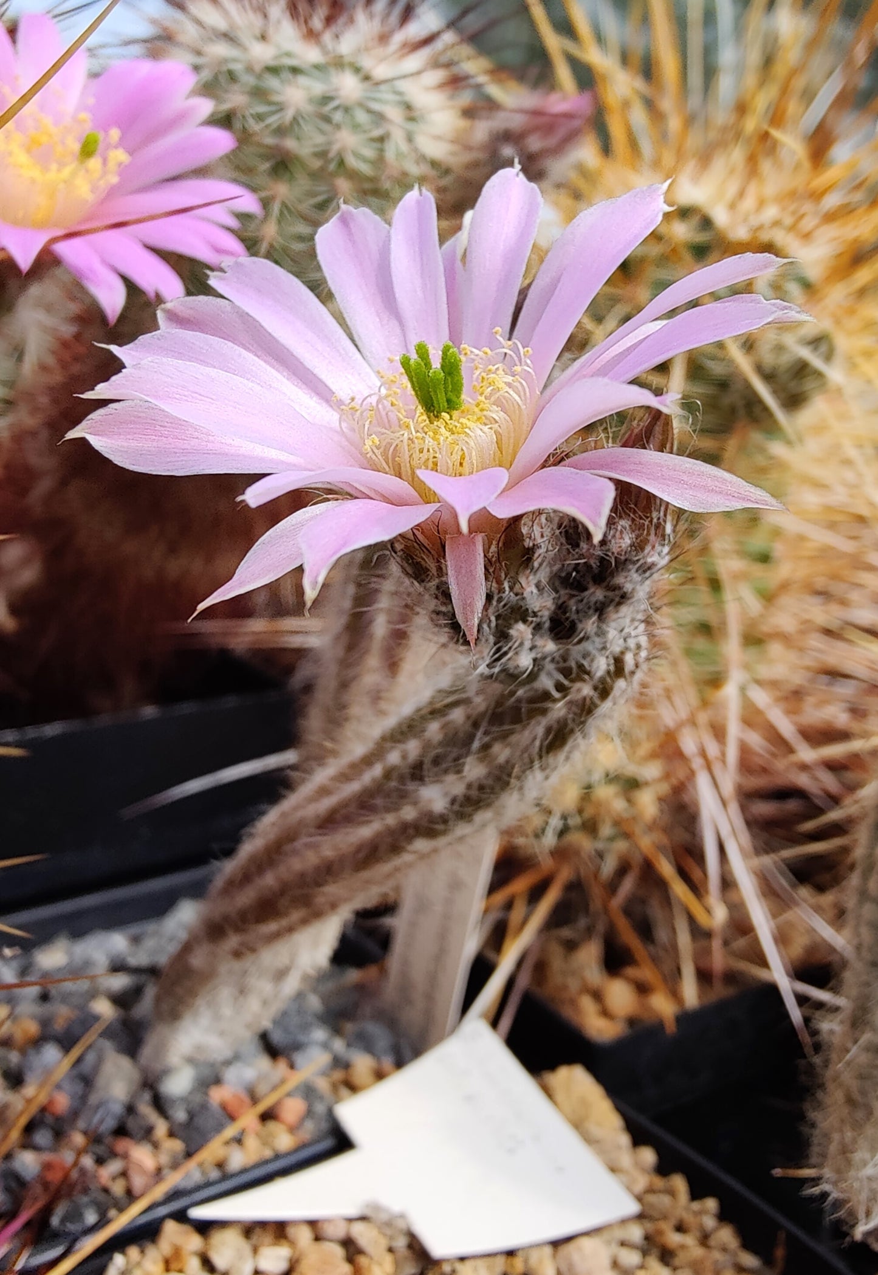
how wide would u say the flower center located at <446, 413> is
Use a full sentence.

Width-wise, the flower center located at <446, 413> comes in at 2.1 cm.

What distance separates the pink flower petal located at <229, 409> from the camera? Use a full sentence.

The camera sees the pink flower petal located at <229, 409> at a depth of 16.6 cm.

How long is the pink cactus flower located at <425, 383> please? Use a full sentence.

Physically, the pink cactus flower located at <425, 383> is about 7.8 cm in length.

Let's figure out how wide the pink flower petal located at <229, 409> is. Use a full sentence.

The real width of the pink flower petal located at <229, 409> is roughly 0.8 cm.

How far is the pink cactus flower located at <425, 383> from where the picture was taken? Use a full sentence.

The distance from the camera to the pink cactus flower located at <425, 383> is 17.3 cm.

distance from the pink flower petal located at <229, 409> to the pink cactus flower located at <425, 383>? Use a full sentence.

The pink cactus flower located at <425, 383> lies at a distance from the pink flower petal located at <229, 409> of about 2.1 cm.

